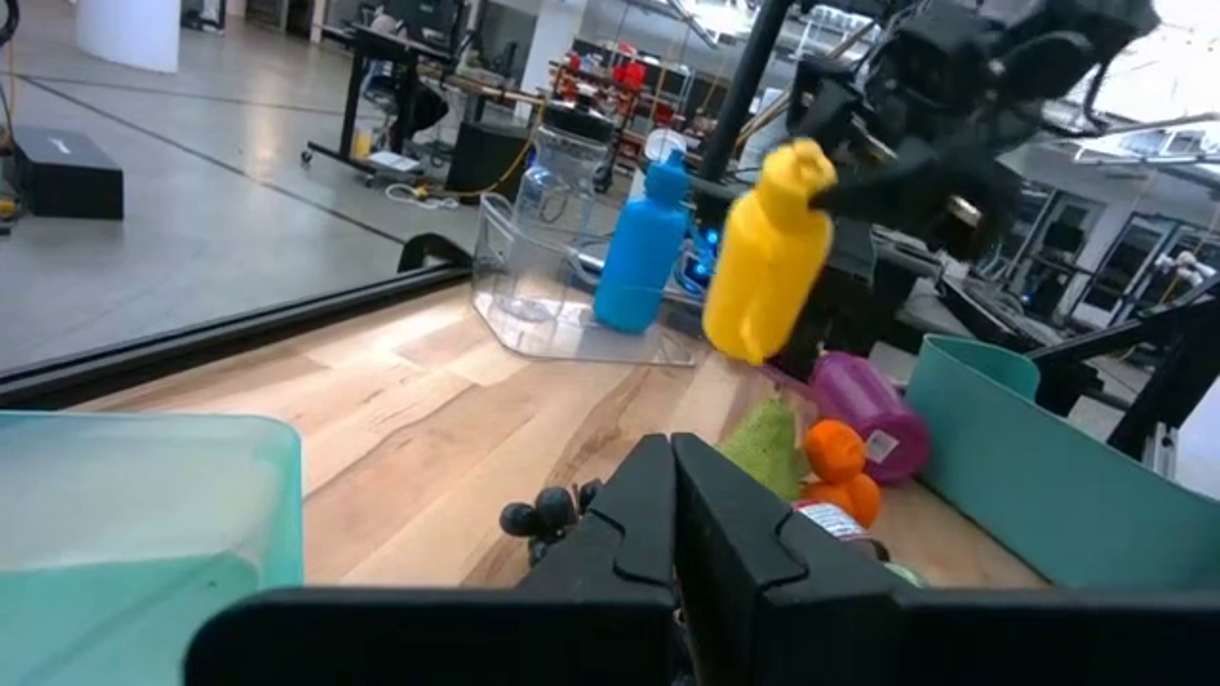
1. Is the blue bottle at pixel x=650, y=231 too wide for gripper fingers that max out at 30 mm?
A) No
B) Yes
B
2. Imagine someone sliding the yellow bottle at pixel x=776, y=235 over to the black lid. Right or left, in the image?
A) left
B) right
A
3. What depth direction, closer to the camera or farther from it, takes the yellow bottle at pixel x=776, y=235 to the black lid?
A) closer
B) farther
B
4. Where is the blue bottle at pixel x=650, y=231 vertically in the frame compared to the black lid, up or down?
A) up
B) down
B
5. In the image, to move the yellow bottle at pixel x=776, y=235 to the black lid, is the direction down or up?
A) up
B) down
A
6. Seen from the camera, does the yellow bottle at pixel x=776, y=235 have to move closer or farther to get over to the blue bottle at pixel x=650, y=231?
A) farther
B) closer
A
